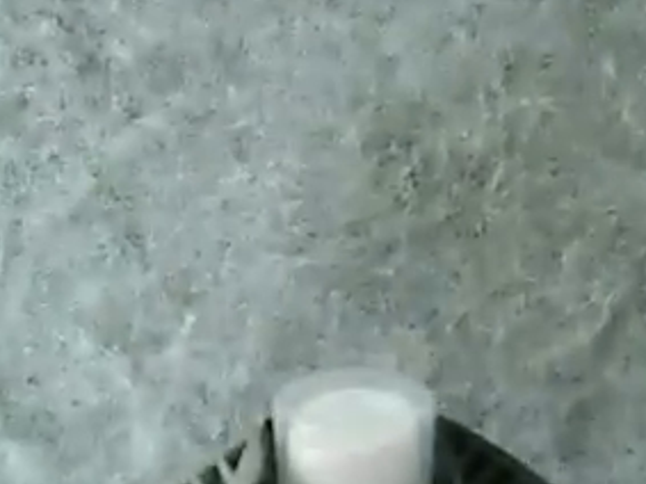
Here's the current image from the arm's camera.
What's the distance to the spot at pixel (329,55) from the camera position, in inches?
Close to 7.6 in.
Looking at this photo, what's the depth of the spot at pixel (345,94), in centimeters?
19.3 cm.
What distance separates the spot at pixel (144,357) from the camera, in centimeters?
That's 19.0 cm.
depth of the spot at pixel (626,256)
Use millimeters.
Roughly 182 mm from the viewpoint.
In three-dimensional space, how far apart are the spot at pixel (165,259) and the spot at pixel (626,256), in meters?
Best guess: 0.084 m.
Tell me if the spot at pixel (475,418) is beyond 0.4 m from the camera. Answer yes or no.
no
